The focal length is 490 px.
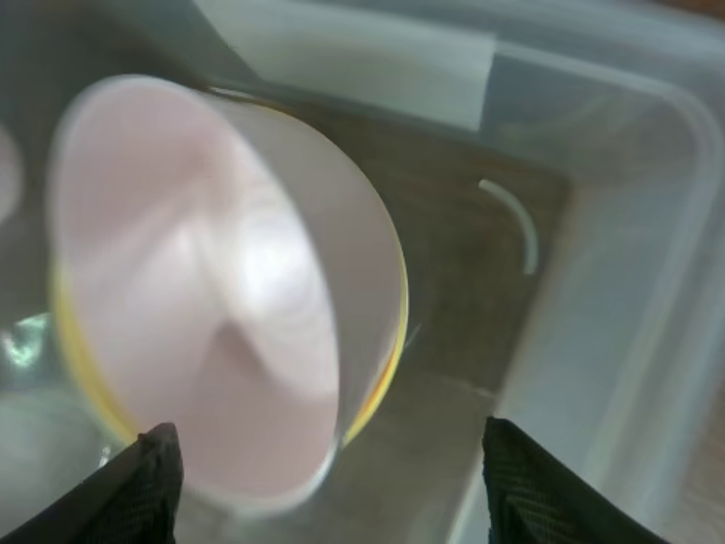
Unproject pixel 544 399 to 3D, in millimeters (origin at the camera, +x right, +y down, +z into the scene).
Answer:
(67, 48, 189)

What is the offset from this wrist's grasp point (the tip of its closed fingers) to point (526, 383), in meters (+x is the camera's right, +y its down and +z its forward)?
(0.070, 0.007, 0.095)

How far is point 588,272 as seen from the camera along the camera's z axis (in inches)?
7.22

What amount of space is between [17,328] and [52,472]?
0.08m

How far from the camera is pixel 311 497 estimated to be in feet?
0.69

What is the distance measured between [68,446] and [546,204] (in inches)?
9.82

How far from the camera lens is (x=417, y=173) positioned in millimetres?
194

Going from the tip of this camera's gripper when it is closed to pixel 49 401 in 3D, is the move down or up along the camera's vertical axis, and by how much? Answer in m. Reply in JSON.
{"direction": "down", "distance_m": 0.032}

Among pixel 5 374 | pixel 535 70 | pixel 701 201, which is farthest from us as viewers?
pixel 5 374

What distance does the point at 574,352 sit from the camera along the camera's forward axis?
7.32 inches

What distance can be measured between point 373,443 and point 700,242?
13.9 cm

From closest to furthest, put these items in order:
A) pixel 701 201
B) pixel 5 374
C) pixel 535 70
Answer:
pixel 535 70 → pixel 701 201 → pixel 5 374

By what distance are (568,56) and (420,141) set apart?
0.297 ft

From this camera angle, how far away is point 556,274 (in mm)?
186

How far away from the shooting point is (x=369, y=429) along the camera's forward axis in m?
0.20

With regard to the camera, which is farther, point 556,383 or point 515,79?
point 556,383

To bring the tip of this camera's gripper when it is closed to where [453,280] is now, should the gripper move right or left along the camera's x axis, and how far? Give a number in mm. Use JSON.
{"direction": "right", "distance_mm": 43}

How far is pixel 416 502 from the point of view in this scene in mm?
201

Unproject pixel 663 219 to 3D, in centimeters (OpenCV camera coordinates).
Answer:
(10.4, -1.8, 17.8)

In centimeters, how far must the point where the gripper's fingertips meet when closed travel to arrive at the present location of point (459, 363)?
11.0

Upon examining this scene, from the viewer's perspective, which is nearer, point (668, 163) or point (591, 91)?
point (591, 91)

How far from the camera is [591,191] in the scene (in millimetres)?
182

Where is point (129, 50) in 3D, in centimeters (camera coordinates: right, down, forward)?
(-10.9, -10.3, 21.8)

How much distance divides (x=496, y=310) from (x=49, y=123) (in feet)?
0.74

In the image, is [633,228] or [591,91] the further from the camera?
[633,228]

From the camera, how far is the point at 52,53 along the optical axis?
0.23 m

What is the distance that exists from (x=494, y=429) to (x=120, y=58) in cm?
22.7
